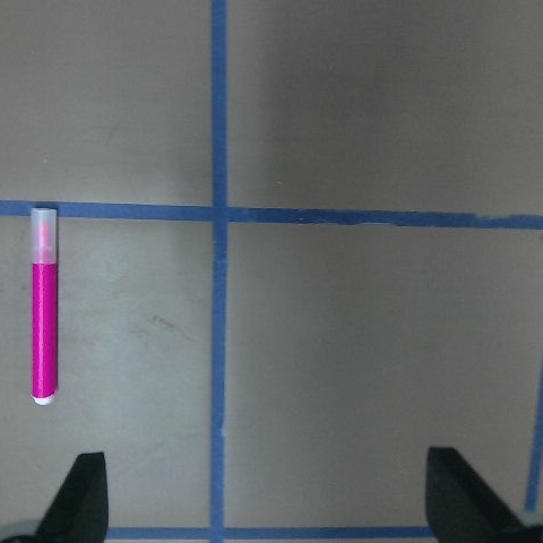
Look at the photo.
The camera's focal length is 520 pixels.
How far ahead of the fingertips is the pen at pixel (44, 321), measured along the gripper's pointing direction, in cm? 19.8 cm
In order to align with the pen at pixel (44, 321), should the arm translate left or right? left
